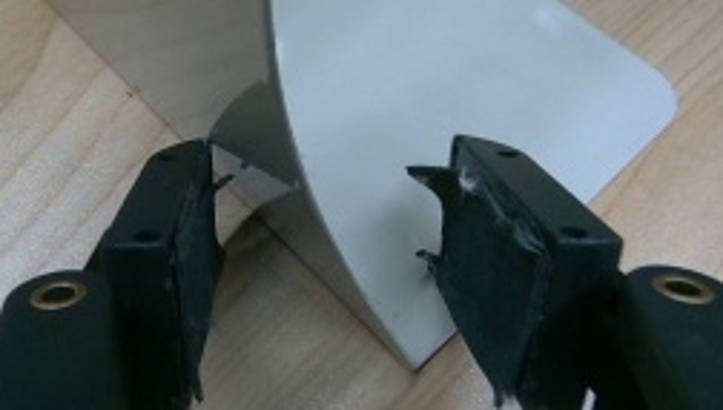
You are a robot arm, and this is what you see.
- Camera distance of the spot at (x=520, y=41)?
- 138mm.
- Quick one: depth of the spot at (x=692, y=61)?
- 140mm.
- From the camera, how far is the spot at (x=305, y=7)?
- 136mm.
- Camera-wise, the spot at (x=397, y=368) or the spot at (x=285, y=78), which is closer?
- The spot at (x=397, y=368).
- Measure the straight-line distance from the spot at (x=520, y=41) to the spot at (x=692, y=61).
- 36mm.
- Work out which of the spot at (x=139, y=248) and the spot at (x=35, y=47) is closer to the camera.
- The spot at (x=139, y=248).
